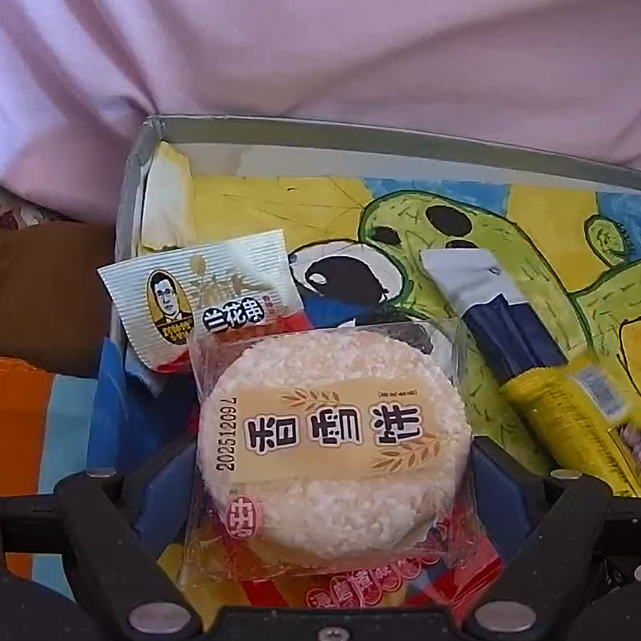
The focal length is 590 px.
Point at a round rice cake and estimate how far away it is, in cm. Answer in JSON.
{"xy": [329, 519], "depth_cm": 12.5}
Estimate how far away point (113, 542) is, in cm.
7.7
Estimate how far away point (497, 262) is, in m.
0.290
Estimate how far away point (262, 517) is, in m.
0.124
